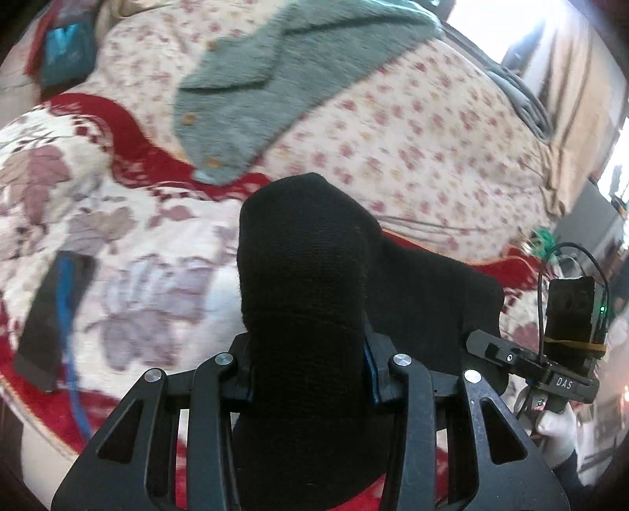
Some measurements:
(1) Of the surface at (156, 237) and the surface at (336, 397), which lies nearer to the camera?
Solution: That's the surface at (336, 397).
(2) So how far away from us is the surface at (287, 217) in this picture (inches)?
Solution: Somewhere near 3.7 inches.
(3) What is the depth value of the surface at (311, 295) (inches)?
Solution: Estimated at 3.2 inches.
